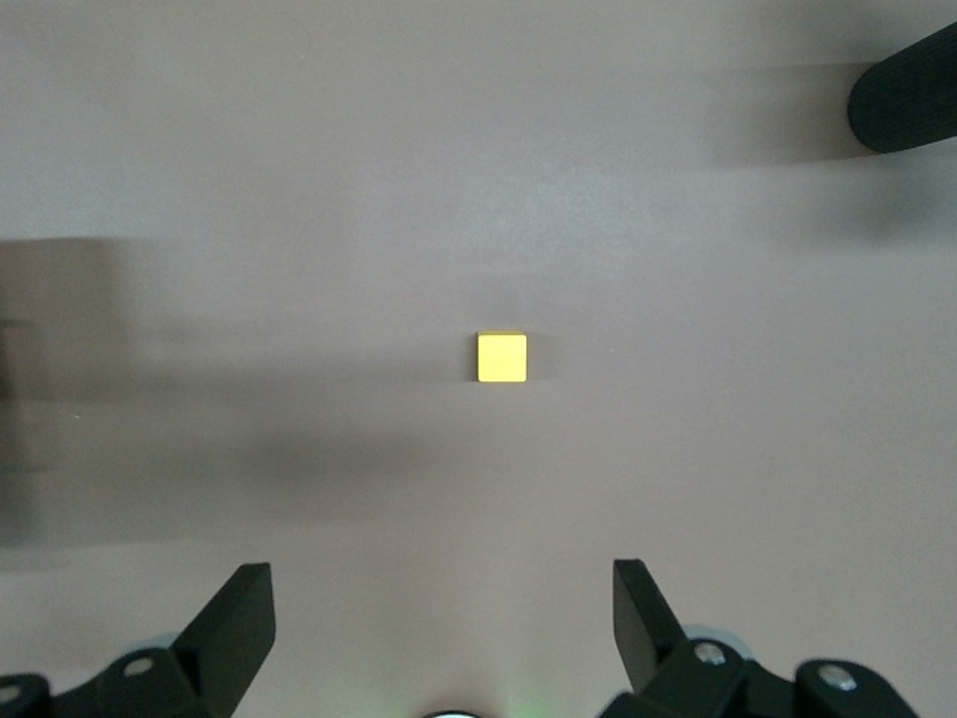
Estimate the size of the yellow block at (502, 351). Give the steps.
Actual span ≈ 5.3 cm
Edges: (502, 332), (502, 382)
Apparent span = 382 - 332 = 50 px
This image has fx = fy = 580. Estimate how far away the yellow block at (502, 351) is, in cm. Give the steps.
Distance from the camera = focal length × actual span / apparent span = 580 × 5.3 / 50 = 61.5 cm
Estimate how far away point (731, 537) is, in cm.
70.3
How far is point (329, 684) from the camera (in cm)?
72.6
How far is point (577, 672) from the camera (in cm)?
72.8
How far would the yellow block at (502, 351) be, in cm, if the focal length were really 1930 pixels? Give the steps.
Distance from the camera = focal length × actual span / apparent span = 1930 × 5.3 / 50 = 204.6 cm
